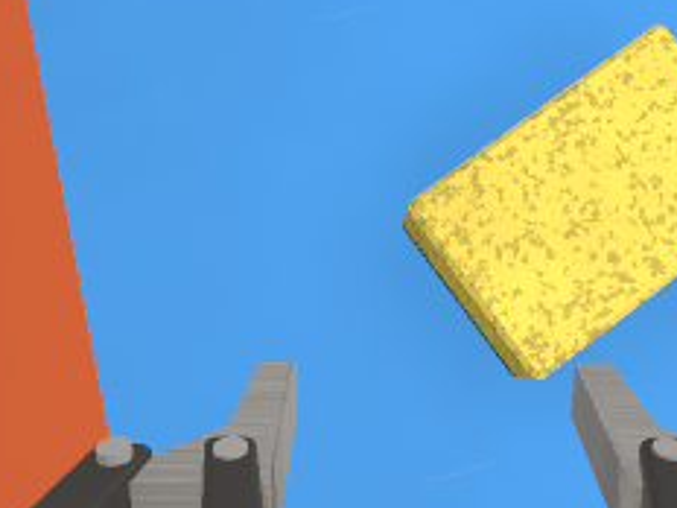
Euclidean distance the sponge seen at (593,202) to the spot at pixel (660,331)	60 millimetres
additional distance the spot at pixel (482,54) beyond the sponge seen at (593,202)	44 millimetres
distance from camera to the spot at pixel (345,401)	290 millimetres
